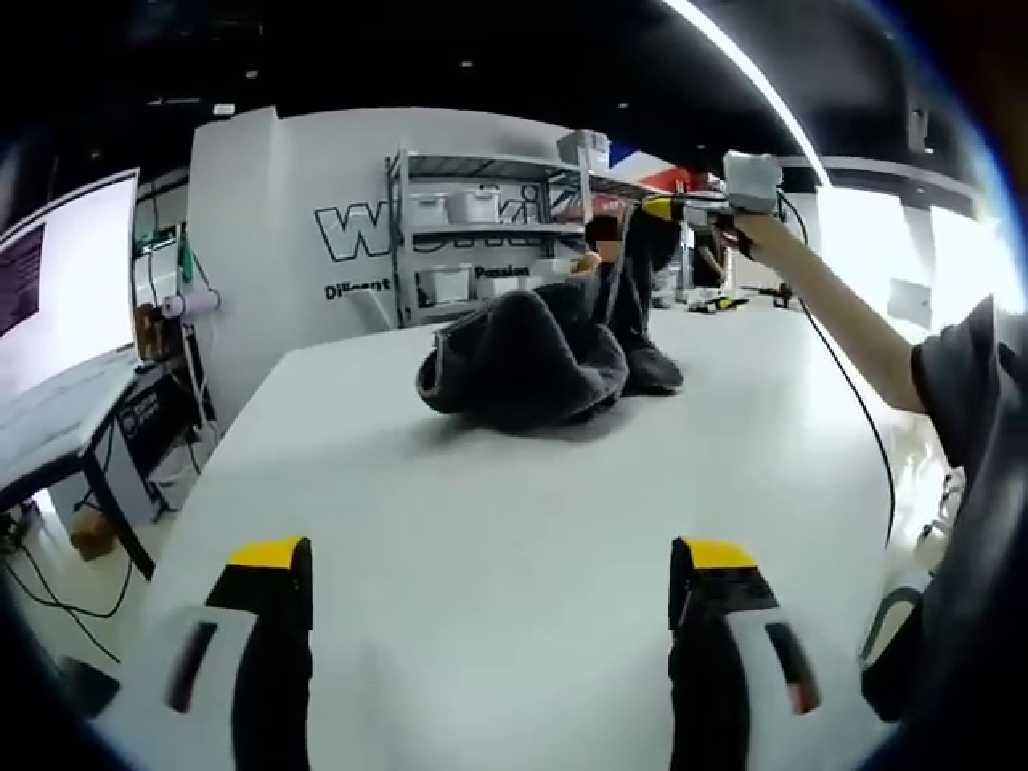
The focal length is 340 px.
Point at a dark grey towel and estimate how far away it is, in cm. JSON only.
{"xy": [530, 362], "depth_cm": 31.6}
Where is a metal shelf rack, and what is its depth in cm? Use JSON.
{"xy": [501, 167], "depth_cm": 235.8}
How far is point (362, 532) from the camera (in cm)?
20.2
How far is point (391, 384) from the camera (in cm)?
50.8
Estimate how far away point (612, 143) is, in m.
3.26
